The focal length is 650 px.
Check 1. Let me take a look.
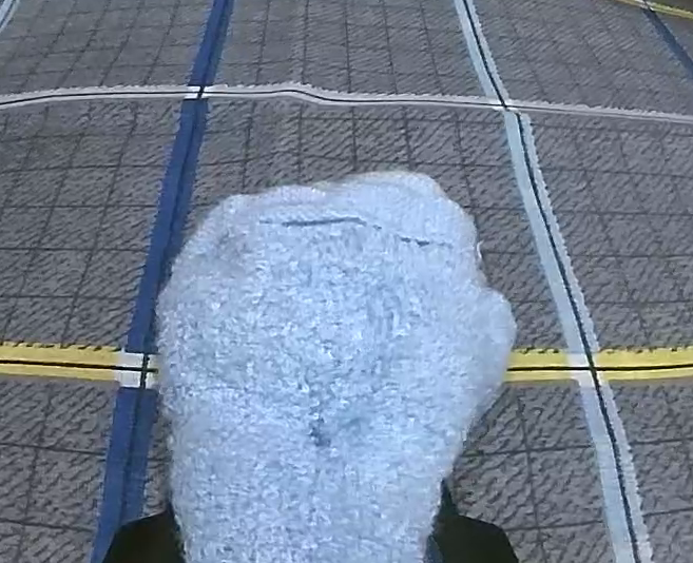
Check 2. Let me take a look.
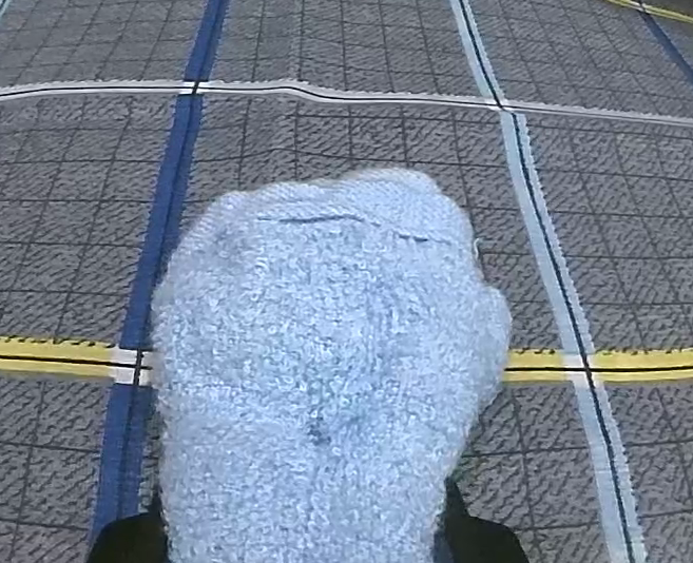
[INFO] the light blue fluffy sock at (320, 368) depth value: 97 millimeters
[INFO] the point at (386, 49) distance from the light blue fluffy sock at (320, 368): 169 millimeters
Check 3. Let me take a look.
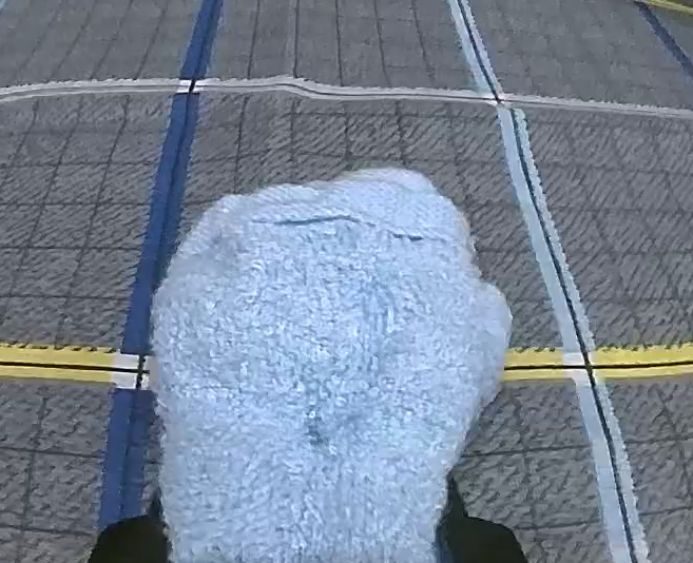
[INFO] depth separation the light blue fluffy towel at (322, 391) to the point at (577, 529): 21 millimeters
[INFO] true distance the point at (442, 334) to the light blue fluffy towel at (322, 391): 22 millimeters
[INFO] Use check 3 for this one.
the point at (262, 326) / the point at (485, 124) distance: 131 millimeters
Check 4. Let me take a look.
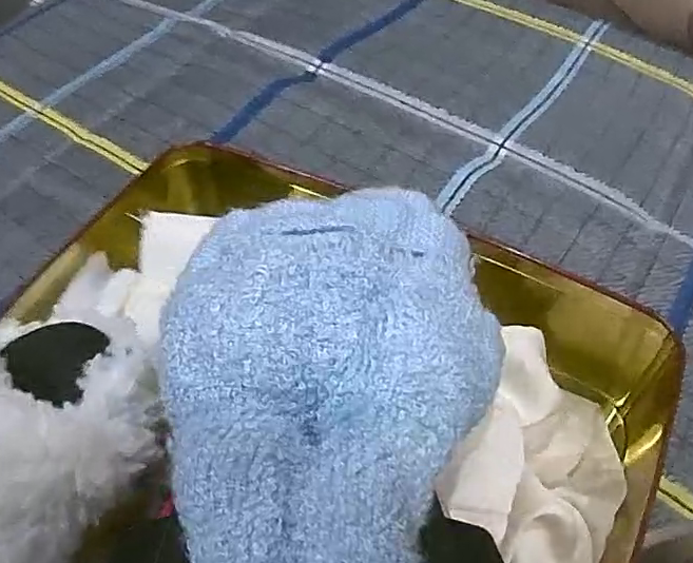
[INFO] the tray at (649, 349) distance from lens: 169 millimeters
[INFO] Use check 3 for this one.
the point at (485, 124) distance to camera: 203 millimeters
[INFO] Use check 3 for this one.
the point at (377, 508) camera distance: 89 millimeters
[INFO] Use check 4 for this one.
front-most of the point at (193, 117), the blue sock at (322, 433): The blue sock at (322, 433)
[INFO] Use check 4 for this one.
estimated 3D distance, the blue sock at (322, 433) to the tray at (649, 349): 114 millimeters
